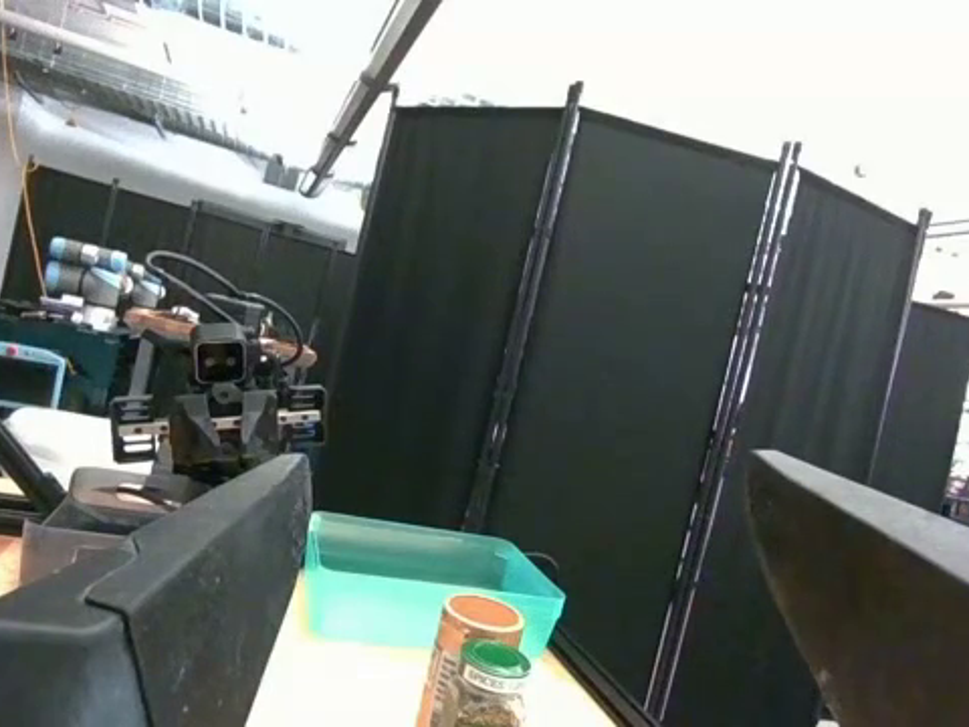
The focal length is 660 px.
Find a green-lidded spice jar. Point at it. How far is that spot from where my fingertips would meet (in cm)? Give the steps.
Where the fingertips would meet: pixel (519, 479), depth ≈ 10.9 cm
Green-lidded spice jar: pixel (497, 657), depth ≈ 39.7 cm
Forward = object depth - fingertip depth = 39.7 - 10.9 = 28.8 cm
Right of the fingertips ≈ 1.5 cm
Down from the fingertips ≈ 15.8 cm
Distance = √(forward² + right² + down²) = √(28.8² + 1.5² + 15.8²) = 32.9 cm
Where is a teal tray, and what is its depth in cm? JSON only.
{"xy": [398, 598], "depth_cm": 60.9}
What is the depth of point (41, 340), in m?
2.76
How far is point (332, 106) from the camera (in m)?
4.08
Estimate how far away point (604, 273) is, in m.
1.56
